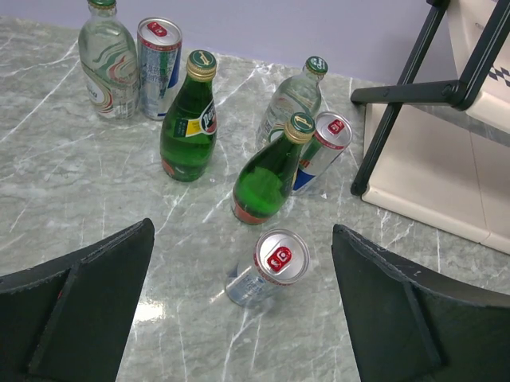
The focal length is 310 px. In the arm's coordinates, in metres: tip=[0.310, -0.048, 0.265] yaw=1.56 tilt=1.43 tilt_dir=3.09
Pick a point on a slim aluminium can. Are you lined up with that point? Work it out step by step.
Slim aluminium can: at (331, 138)
Where the gripper would land if lowered vertically: (186, 315)
Offset right in the image ≈ 0.132 m
Offset up in the image ≈ 0.182 m
Image right, in the arm's axes = (cos(yaw), sin(yaw)) = (cos(1.56), sin(1.56)) = (0.011, 1.000)
Image up, in the arm's axes = (-sin(yaw), cos(yaw)) = (-1.000, 0.011)
Move = offset right * image right + offset up * image up = 0.132 * (0.011, 1.000) + 0.182 * (-1.000, 0.011) = (-0.181, 0.134) m
New position = tip + move = (0.310, -0.048) + (-0.181, 0.134) = (0.129, 0.086) m
Length of the move = sqrt((-0.181)^2 + 0.134^2) = 0.225 m
Lined up (within 0.02 m)? 0.225 >= 0.02, so no
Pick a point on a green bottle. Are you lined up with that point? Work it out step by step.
Green bottle: at (188, 129)
Where the gripper would land if lowered vertically: (186, 315)
Offset right in the image ≈ -0.032 m
Offset up in the image ≈ 0.172 m
Image right, in the arm's axes = (cos(yaw), sin(yaw)) = (cos(1.56), sin(1.56)) = (0.011, 1.000)
Image up, in the arm's axes = (-sin(yaw), cos(yaw)) = (-1.000, 0.011)
Move = offset right * image right + offset up * image up = -0.032 * (0.011, 1.000) + 0.172 * (-1.000, 0.011) = (-0.172, -0.030) m
New position = tip + move = (0.310, -0.048) + (-0.172, -0.030) = (0.138, -0.078) m
Length of the move = sqrt((-0.172)^2 + (-0.030)^2) = 0.175 m
Lined up (within 0.02 m)? 0.175 >= 0.02, so no
